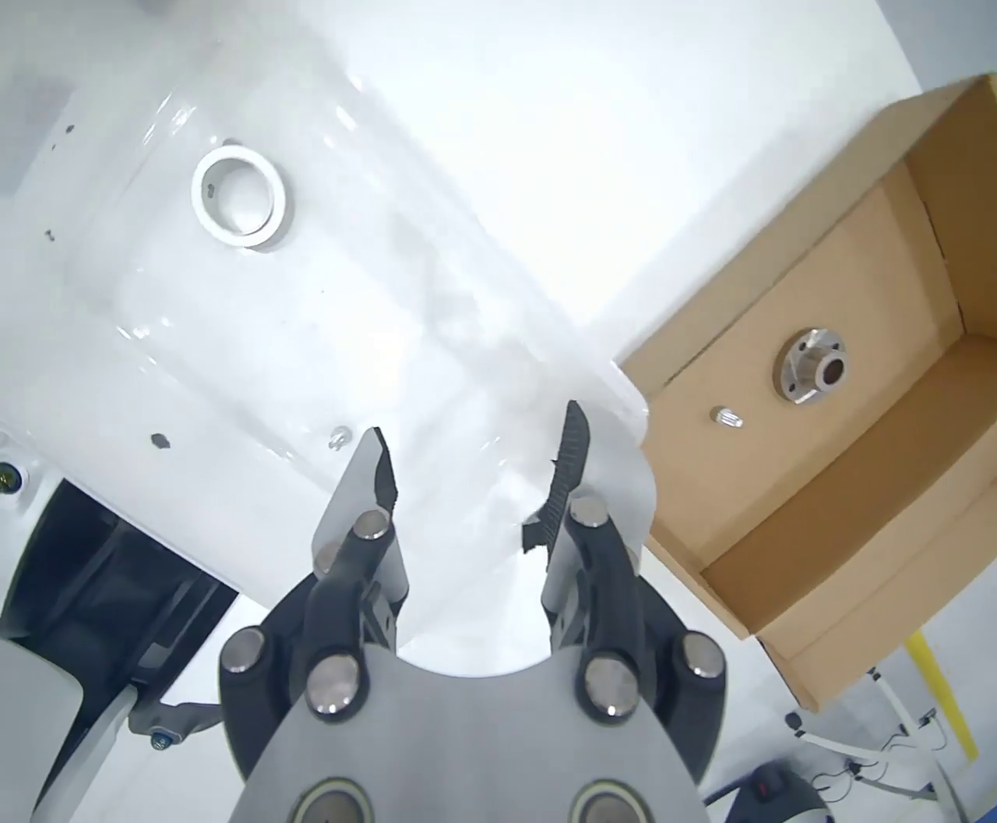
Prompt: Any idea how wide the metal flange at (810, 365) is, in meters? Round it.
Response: Approximately 0.05 meters

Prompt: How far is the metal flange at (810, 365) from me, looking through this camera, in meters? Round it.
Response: Approximately 0.26 meters

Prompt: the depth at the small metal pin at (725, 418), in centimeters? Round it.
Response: Approximately 28 centimeters

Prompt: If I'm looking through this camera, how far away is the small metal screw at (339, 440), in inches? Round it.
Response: Approximately 10 inches

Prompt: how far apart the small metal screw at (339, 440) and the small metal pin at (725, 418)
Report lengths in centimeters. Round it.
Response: Approximately 29 centimeters

